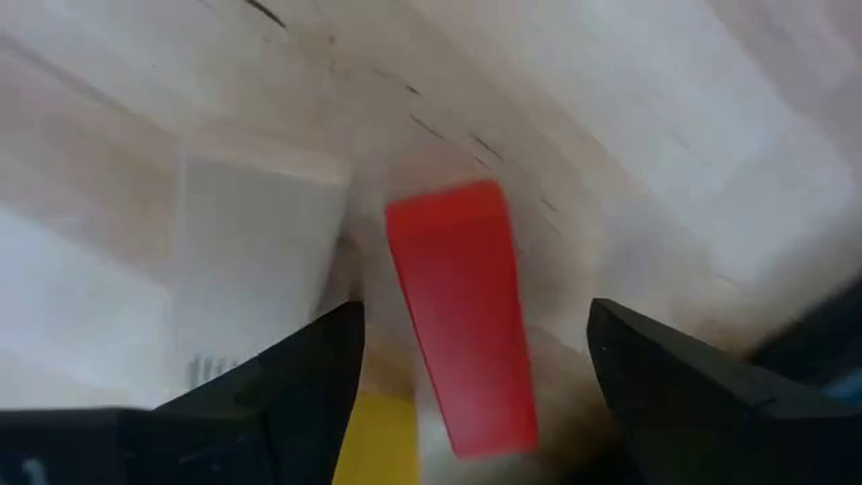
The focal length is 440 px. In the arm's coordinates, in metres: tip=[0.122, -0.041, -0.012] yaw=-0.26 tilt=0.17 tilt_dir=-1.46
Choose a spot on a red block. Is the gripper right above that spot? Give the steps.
Red block: pixel (461, 317)
Spot straight below the gripper: (477, 321)
Gap right in the picture ≈ -0.005 m
Gap up in the picture ≈ 0.009 m
Picture right, in the arm's axes = (cos(yaw), sin(yaw)) = (cos(-0.26), sin(-0.26)) = (0.966, -0.257)
Picture up, in the arm's axes = (-sin(yaw), cos(yaw)) = (0.257, 0.966)
Move = gap right · picture right + gap up · picture up = -0.005 · (0.966, -0.257) + 0.009 · (0.257, 0.966) = (-0.003, 0.010) m
Goal = tip + move = (0.122, -0.041) + (-0.003, 0.010) = (0.119, -0.031) m
Distance to move = √((-0.003)² + 0.010²) = 0.010 m
Lined up (within 0.02 m)? 0.010 < 0.02, so yes
